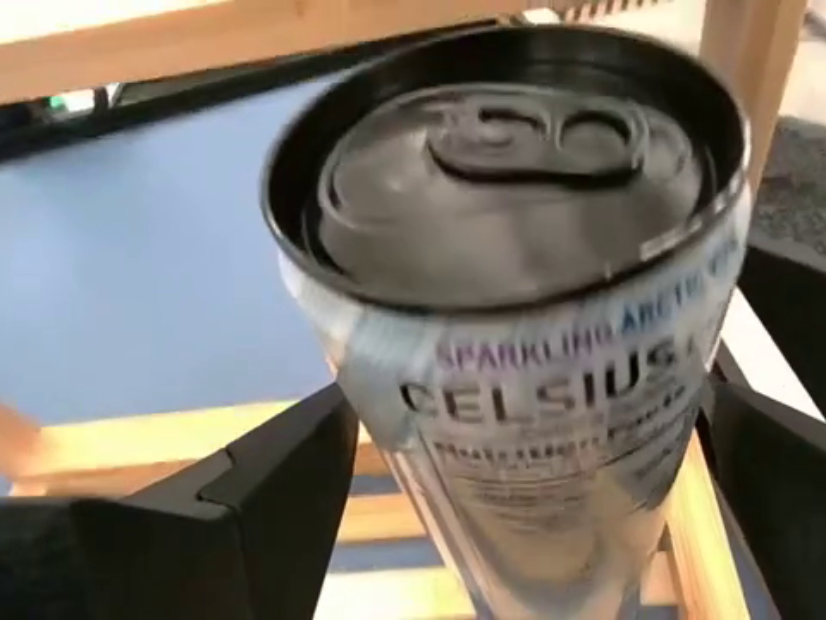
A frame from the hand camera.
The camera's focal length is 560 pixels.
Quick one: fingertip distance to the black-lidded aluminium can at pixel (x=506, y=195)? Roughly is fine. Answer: Roughly 5 cm.
